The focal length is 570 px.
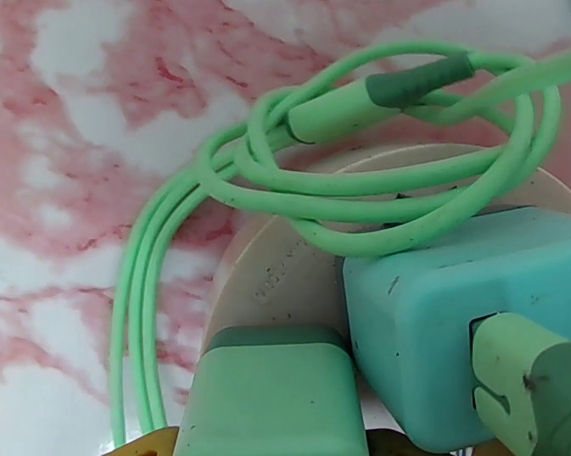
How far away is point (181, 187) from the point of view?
148mm

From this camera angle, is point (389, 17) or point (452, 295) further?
point (389, 17)

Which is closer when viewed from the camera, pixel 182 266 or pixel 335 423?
pixel 335 423

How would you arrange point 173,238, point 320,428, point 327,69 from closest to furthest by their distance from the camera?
point 320,428
point 327,69
point 173,238

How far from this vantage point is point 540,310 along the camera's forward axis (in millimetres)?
68

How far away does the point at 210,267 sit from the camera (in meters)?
0.151

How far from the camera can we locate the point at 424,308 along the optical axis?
0.068 metres

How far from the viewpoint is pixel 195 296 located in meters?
0.153

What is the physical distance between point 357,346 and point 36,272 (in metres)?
0.105

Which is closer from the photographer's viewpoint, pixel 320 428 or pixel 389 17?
pixel 320 428

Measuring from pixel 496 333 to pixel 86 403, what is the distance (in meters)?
0.135

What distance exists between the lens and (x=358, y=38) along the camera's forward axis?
14.2cm

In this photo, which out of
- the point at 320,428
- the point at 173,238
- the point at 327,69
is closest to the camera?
the point at 320,428

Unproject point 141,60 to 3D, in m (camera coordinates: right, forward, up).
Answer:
(-0.039, 0.146, 0.044)

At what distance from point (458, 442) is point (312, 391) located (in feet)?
0.071

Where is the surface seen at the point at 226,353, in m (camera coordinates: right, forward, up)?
(-0.009, 0.092, -0.020)

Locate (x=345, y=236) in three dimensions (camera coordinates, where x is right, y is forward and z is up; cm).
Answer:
(0.9, 8.8, -0.1)

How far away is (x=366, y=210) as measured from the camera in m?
0.088

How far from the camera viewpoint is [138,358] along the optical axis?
0.506 ft

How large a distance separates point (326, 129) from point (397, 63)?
42mm

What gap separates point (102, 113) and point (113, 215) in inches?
1.11

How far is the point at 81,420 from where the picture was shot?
0.526 ft

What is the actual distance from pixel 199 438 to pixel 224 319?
0.042 metres
